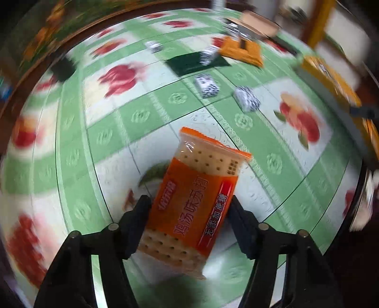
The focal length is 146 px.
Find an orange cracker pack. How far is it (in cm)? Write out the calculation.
Location: (194, 202)
Opposite edges: (158, 188), (225, 215)
Span in pixels = sqrt((225 - 158)^2 + (215 - 188)^2) = 72 px
True span: about 5.4 cm
Depth = focal length * true span / span in pixels = 146 * 5.4 / 72 = 11.0 cm
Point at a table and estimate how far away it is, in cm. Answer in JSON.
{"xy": [284, 151], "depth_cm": 14.2}
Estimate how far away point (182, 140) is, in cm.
13.2
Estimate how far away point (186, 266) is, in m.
0.084
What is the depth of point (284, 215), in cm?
11.8
